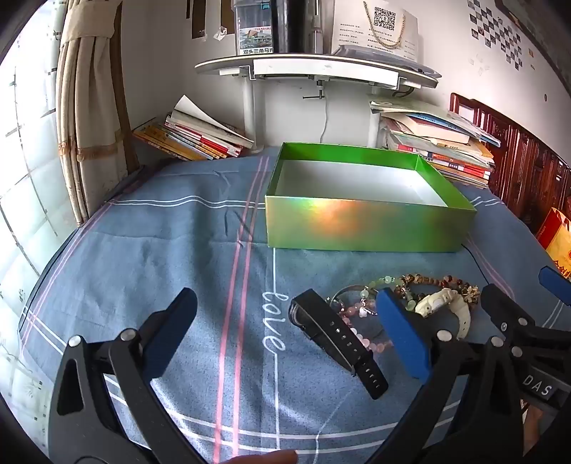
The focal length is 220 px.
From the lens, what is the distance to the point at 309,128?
0.616 metres

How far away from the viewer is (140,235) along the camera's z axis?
0.958 ft

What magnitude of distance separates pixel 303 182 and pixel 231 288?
0.813 ft

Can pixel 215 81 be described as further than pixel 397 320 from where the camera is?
Yes

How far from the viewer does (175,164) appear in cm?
51.0

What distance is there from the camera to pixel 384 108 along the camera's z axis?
35.2cm

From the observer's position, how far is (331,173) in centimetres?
40.4

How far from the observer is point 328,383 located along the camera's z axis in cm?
14.1

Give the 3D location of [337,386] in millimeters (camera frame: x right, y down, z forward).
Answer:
(42, 128, 138)

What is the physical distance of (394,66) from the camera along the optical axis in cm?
27.3

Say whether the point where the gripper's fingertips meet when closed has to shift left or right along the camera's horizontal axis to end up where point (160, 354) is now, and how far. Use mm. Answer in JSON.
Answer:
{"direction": "left", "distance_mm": 48}

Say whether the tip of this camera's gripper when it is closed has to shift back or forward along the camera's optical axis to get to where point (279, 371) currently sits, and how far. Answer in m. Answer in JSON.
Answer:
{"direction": "forward", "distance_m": 0.021}

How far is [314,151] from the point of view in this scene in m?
0.388

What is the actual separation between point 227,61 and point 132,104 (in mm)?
339

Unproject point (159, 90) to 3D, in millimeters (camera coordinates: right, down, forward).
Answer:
(-394, -429, 508)

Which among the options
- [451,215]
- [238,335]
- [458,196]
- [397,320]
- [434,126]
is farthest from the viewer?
[434,126]

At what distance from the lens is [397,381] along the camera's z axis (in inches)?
5.22

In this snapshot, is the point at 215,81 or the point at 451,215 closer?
the point at 451,215

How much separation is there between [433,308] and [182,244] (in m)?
0.295

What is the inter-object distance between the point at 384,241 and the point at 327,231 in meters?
0.073

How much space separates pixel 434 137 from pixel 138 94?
2.492 ft

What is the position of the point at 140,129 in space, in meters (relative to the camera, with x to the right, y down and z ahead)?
(-0.386, -0.259, 0.451)

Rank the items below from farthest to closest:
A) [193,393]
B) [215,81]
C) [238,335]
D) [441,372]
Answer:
[215,81] → [238,335] → [193,393] → [441,372]

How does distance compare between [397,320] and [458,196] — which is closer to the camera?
[397,320]

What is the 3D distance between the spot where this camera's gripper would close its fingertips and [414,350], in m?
0.085

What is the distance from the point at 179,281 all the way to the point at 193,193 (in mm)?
197

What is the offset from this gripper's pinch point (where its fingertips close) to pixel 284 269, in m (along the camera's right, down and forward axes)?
(0.000, 0.013, 0.114)
